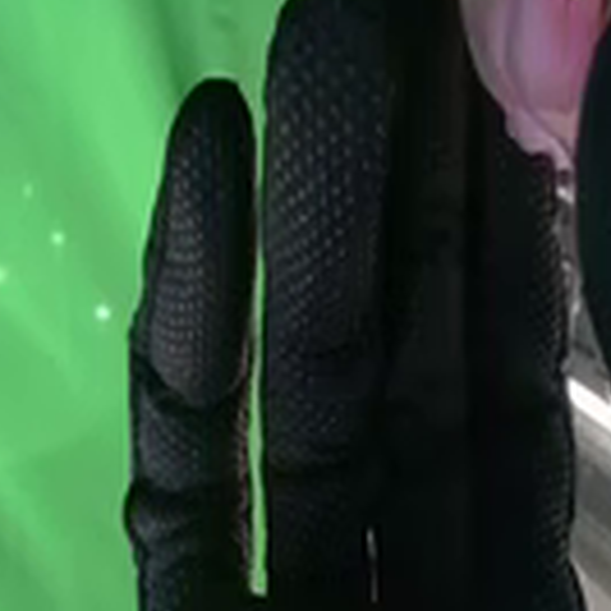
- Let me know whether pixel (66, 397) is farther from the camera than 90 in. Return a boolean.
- false
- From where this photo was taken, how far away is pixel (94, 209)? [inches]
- roughly 43.8 in
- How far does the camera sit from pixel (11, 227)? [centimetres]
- roughly 103.3 cm
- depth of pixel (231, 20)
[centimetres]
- roughly 116.3 cm
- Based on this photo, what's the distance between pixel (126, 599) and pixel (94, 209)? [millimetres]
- roughly 550 mm
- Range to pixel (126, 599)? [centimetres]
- roughly 129.8 cm
